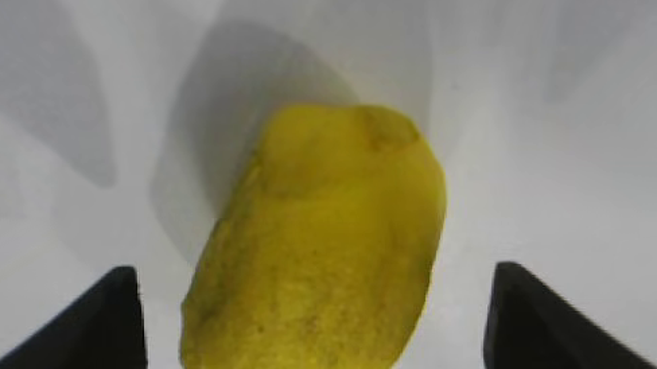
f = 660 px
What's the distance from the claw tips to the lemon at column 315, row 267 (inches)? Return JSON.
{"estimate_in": 0.4}
